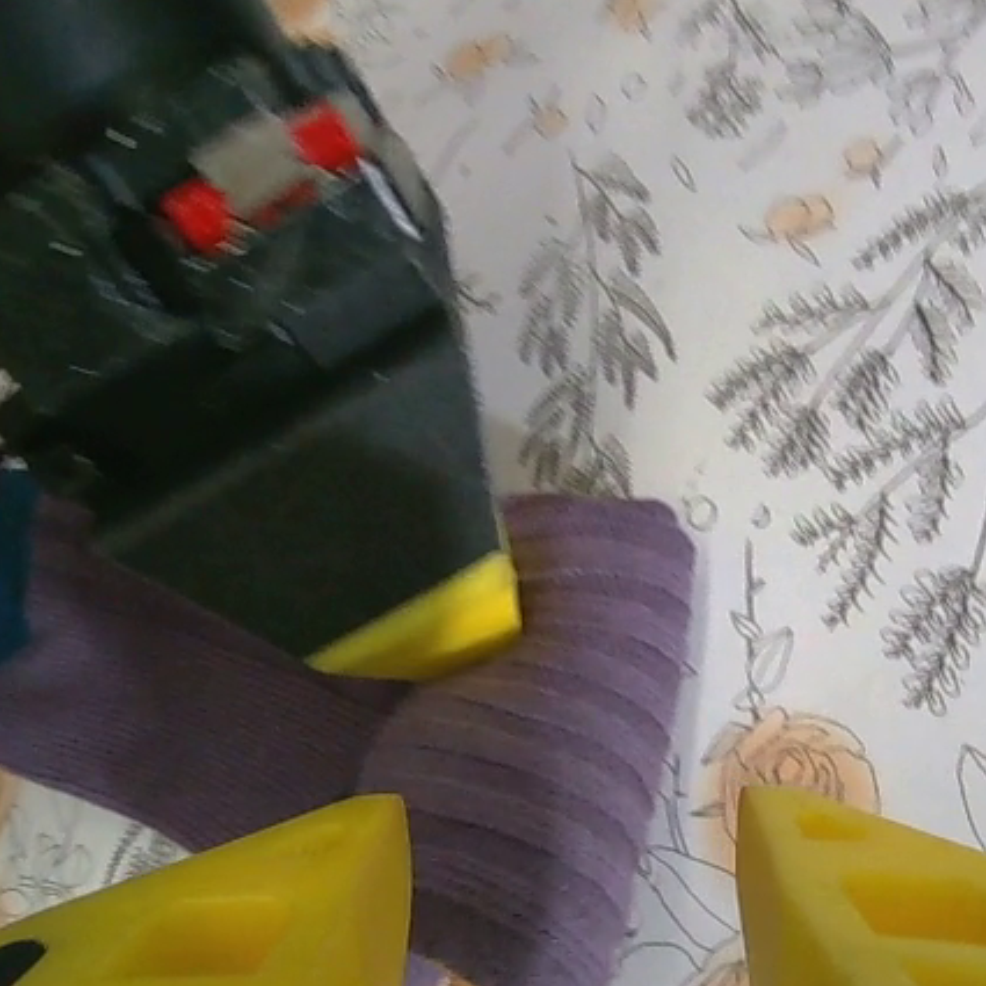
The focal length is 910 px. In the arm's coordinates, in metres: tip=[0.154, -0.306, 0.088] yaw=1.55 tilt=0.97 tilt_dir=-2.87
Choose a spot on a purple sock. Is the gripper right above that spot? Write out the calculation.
Purple sock: pixel (564, 643)
Where the gripper would land: (730, 878)
Offset right in the image ≈ -0.017 m
Offset up in the image ≈ 0.035 m
Image right, in the arm's axes = (cos(yaw), sin(yaw)) = (cos(1.55), sin(1.55)) = (0.021, 1.000)
Image up, in the arm's axes = (-sin(yaw), cos(yaw)) = (-1.000, 0.021)
Move = offset right × image right + offset up × image up = -0.017 × (0.021, 1.000) + 0.035 × (-1.000, 0.021) = (-0.035, -0.016) m
New position = tip + move = (0.154, -0.306) + (-0.035, -0.016) = (0.119, -0.322) m
Distance to move = √((-0.035)² + (-0.016)²) = 0.038 m
Lined up (within 0.02 m)? 0.038 ≥ 0.02, so no
